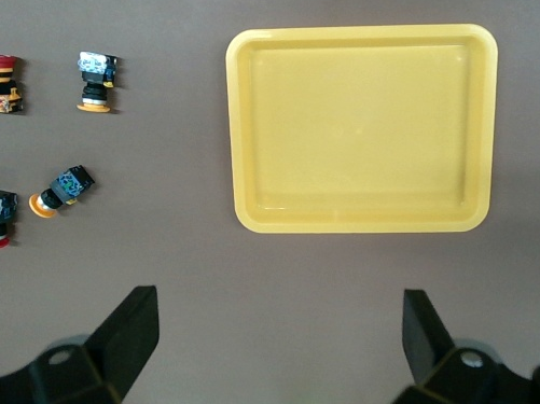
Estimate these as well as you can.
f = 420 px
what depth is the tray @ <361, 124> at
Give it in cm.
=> About 55.3 centimeters.
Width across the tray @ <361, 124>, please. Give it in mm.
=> About 331 millimeters.
